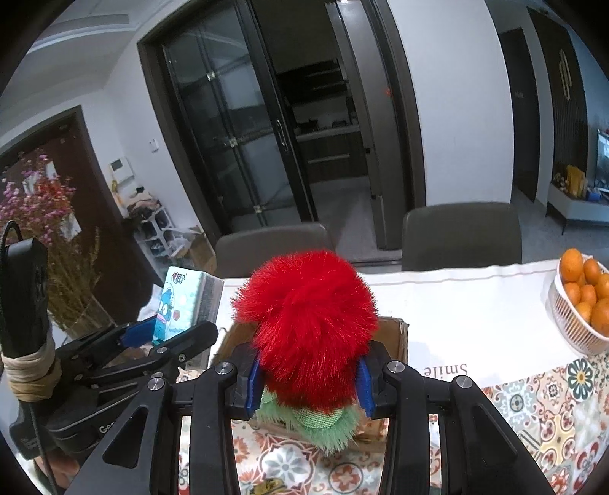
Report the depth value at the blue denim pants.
not in view
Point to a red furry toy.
306,327
